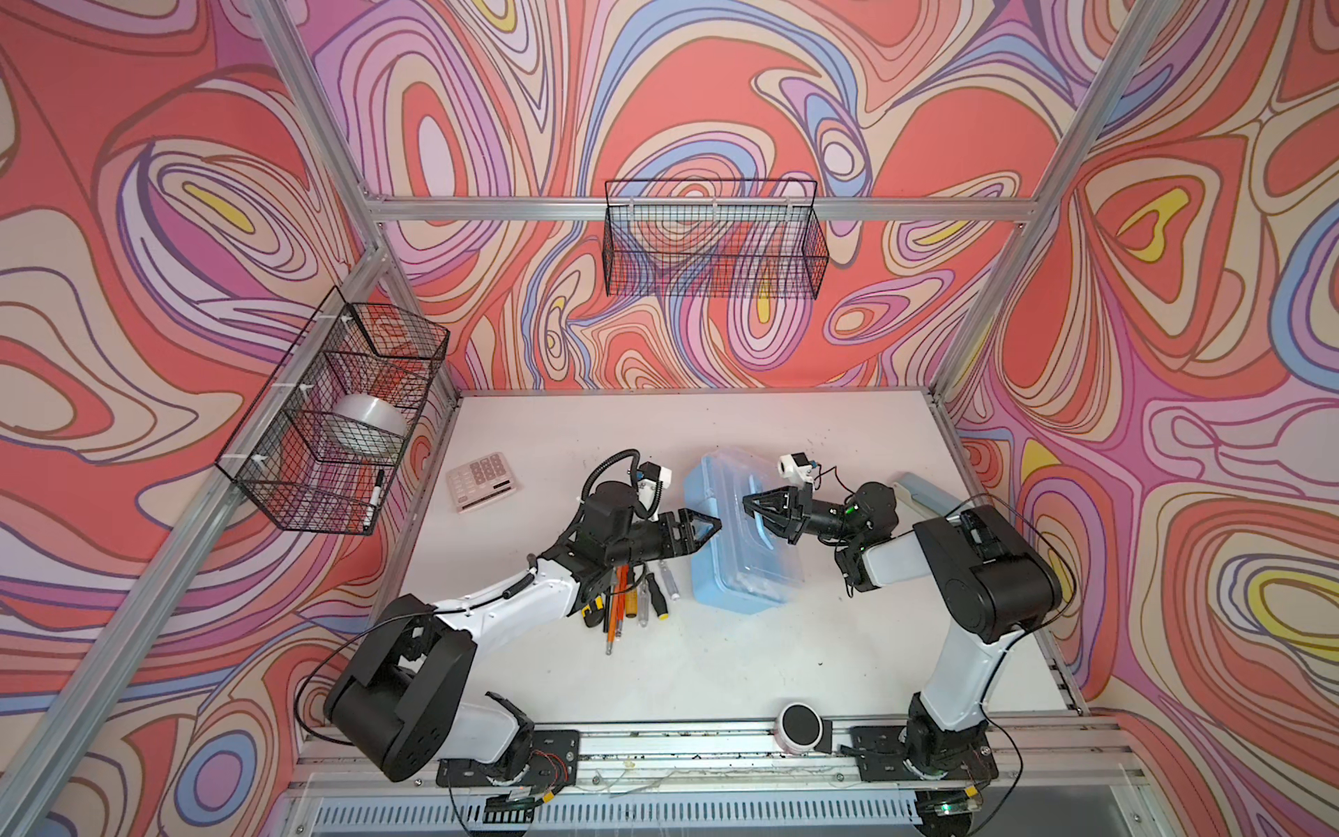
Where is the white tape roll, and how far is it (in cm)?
(372, 429), 71.3 cm
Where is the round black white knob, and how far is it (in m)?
(798, 729), 0.727 m
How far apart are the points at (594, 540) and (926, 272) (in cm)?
86.9
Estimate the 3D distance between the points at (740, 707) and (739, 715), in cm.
1.9
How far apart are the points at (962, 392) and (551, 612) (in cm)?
106.3
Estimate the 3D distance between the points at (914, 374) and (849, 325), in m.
0.258
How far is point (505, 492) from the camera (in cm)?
100.9
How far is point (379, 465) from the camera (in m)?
0.774
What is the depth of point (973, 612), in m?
0.518
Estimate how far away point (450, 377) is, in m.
1.223
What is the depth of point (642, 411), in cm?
127.0
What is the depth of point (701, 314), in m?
1.127
